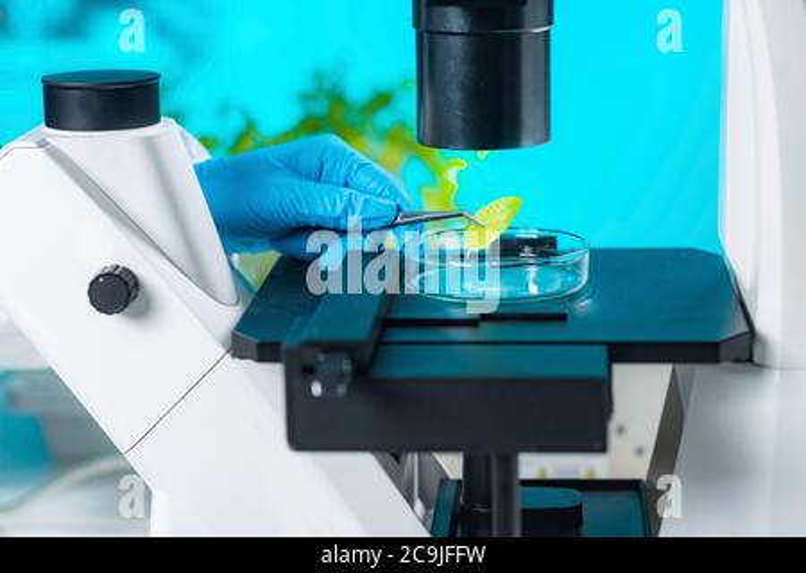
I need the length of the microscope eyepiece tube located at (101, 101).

Around 0.055 m.

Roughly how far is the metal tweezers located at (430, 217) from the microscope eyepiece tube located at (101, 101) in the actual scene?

Around 0.186 m.

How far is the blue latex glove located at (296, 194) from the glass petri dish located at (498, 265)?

Around 0.113 m.

